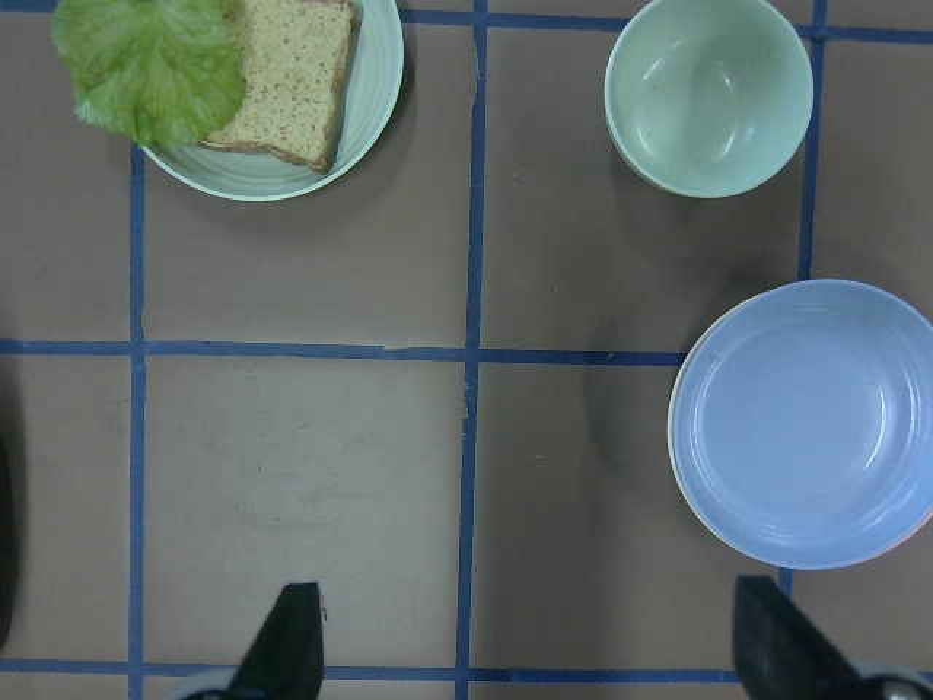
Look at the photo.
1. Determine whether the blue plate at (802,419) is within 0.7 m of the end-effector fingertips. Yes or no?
yes
